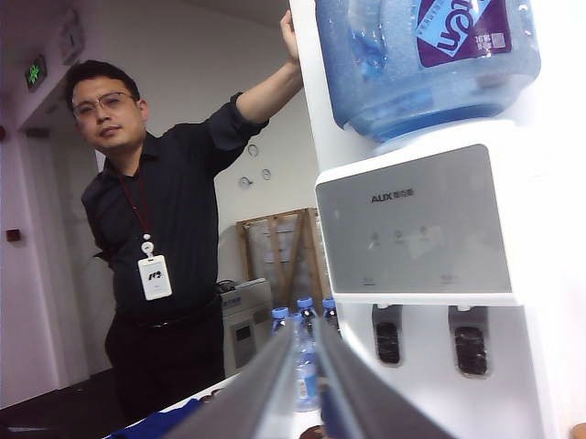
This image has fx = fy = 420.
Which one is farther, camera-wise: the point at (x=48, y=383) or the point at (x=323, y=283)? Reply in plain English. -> Of the point at (x=48, y=383) and the point at (x=323, y=283), the one sitting further away is the point at (x=48, y=383).
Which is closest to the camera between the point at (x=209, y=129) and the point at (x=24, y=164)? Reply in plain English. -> The nearer to the camera, of the point at (x=209, y=129) and the point at (x=24, y=164), is the point at (x=209, y=129).
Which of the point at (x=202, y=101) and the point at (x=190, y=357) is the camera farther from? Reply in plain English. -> Depth comparison of the point at (x=202, y=101) and the point at (x=190, y=357): the farther is the point at (x=202, y=101).
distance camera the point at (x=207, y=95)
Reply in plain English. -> From the viewpoint of this photo, the point at (x=207, y=95) is 3.02 m away.
